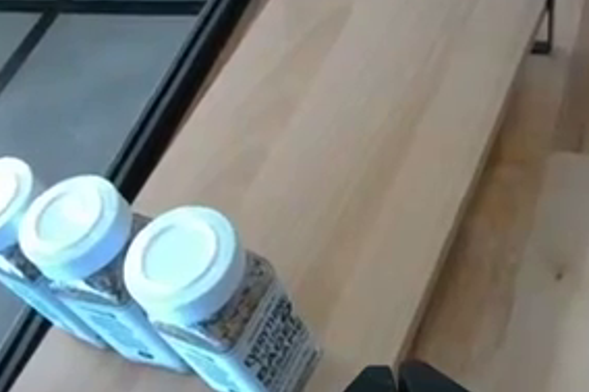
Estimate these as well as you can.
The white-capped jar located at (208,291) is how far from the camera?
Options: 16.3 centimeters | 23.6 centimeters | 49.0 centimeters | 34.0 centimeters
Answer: 23.6 centimeters
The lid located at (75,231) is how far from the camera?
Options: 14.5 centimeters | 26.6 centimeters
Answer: 26.6 centimeters
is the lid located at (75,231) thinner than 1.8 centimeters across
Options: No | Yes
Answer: No
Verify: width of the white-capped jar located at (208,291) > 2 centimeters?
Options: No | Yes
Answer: Yes
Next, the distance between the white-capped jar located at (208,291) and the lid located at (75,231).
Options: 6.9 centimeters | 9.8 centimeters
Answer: 6.9 centimeters
